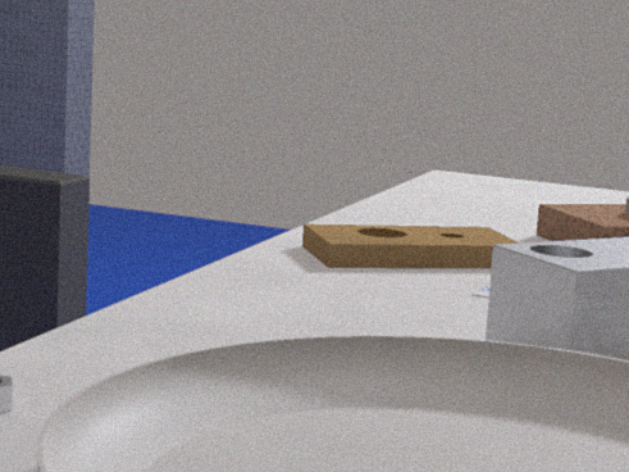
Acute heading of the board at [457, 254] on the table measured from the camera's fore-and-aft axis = 75°
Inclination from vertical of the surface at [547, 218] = 0°
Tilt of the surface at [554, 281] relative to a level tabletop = 90°
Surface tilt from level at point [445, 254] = 90°
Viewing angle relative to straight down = 79°
